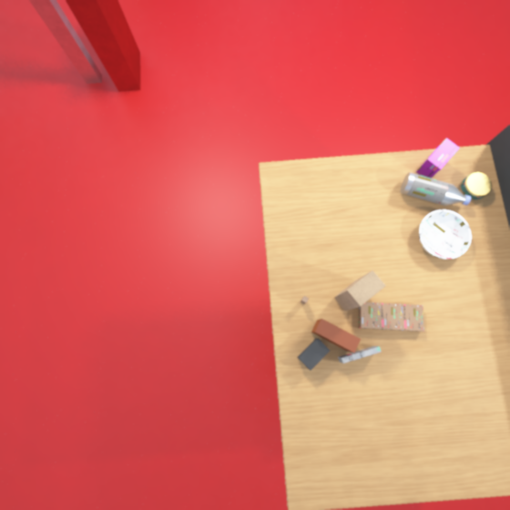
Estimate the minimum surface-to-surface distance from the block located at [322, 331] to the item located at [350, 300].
6.4 cm
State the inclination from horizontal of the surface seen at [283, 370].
0°
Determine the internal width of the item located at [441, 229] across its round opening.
14.8 cm
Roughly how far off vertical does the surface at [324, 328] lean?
90°
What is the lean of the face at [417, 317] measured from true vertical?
90°
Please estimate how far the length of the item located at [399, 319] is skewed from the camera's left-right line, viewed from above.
3°
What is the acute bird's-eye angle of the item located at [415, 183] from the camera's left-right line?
18°
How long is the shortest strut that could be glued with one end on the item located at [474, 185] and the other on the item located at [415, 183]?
1.5 cm
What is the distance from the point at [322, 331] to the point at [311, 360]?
9.4 cm
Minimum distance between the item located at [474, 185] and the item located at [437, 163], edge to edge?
8.2 cm
